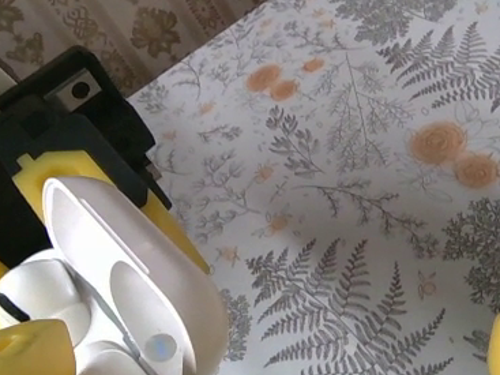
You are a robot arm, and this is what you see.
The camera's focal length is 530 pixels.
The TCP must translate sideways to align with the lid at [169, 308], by 1.9 cm left.
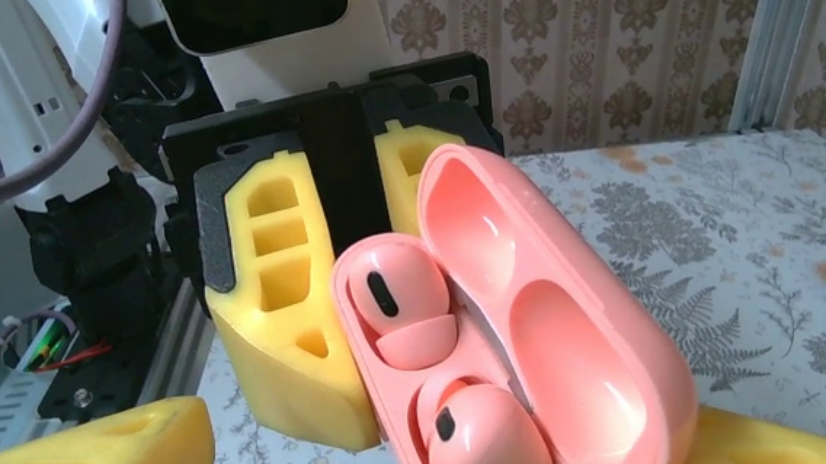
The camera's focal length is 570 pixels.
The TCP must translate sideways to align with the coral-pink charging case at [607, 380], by 2.5 cm right.
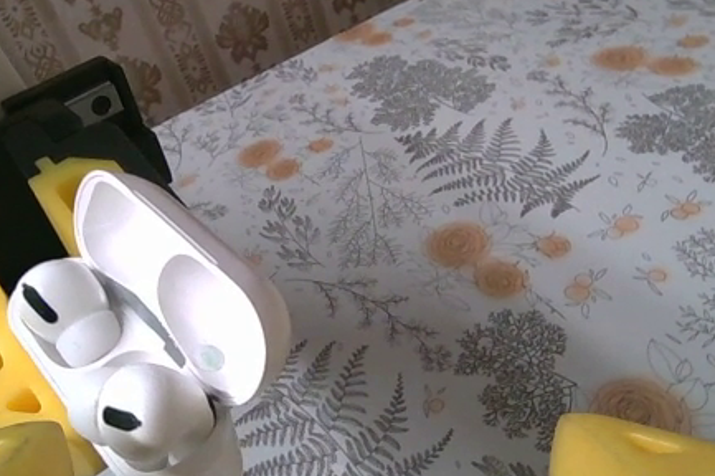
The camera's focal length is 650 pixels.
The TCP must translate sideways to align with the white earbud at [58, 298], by 4.6 cm left.
